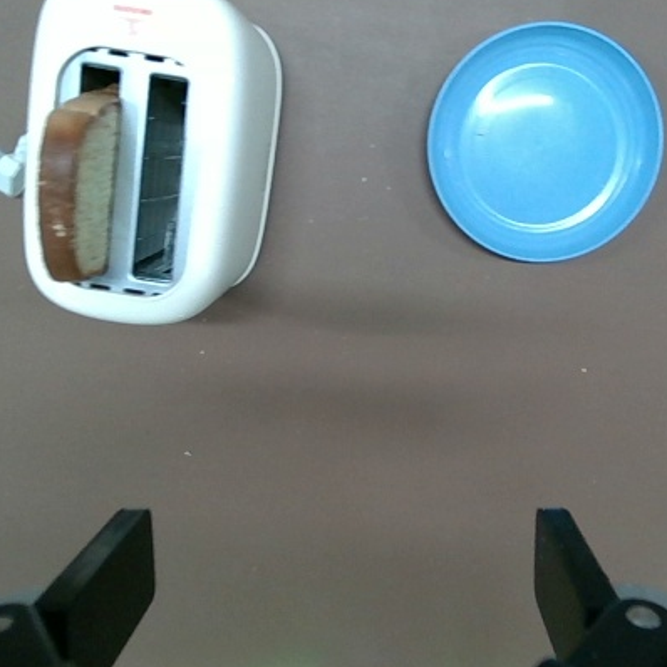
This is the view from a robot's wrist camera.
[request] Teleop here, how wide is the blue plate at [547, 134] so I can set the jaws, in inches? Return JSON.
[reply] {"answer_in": 7.8}
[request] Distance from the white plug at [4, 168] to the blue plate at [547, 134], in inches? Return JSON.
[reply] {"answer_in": 17.9}
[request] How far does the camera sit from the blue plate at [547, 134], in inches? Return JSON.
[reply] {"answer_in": 22.0}
